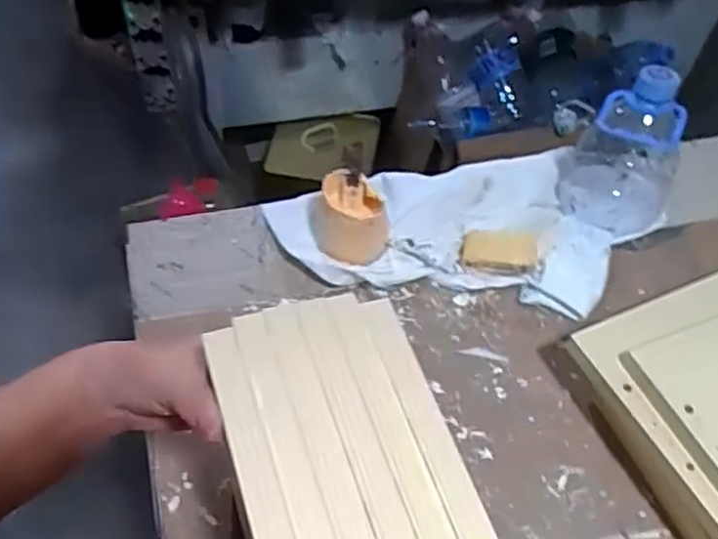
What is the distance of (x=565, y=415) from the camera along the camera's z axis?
51.0 cm

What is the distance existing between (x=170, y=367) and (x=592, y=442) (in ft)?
1.083

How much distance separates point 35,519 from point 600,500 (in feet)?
3.953

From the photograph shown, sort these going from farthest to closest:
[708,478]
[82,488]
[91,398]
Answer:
1. [82,488]
2. [708,478]
3. [91,398]

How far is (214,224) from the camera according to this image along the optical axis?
0.614 m

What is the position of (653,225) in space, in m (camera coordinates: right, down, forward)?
(0.265, -0.036, 0.630)

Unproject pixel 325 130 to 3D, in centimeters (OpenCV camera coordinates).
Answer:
(-8.3, -32.0, 165.7)

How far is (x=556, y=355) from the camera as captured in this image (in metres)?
0.543

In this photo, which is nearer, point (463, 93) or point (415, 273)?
point (415, 273)

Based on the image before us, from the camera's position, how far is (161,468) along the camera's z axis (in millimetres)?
457

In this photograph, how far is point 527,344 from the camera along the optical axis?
552 mm

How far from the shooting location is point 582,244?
1.999 feet

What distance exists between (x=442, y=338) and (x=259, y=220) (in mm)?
203

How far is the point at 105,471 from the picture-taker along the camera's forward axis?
4.321 ft

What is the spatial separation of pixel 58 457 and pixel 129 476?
108.8cm

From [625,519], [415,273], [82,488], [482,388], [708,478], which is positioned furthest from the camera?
[82,488]

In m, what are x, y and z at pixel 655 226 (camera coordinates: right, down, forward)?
(0.270, -0.035, 0.634)

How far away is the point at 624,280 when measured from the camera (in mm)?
600

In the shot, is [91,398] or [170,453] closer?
[91,398]

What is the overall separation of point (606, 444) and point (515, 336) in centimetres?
11.1

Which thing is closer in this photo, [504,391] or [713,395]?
[713,395]

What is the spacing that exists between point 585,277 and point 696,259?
0.420ft

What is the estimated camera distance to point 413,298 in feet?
1.887
